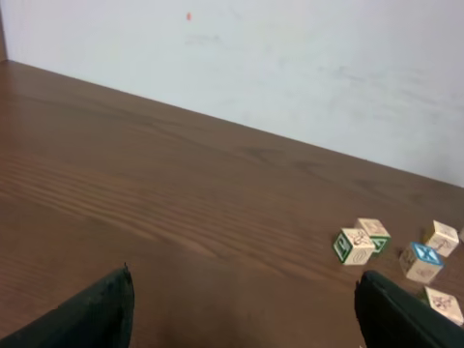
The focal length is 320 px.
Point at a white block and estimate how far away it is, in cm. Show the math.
Position in the image: (442, 241)
Edge pixels: (430, 232), (456, 246)
Size in pixels = sqrt((456 - 430)**2 + (246 - 232)**2) = 30 px
Real size ~ 3.6 cm
Distance from the camera = focal length * real size / size in pixels = 320 * 3.6 / 30 = 38.4 cm
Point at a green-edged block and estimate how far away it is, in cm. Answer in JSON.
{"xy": [343, 246], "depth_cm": 35.1}
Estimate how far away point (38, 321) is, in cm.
6.2
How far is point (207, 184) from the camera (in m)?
0.421
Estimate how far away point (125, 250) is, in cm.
29.9
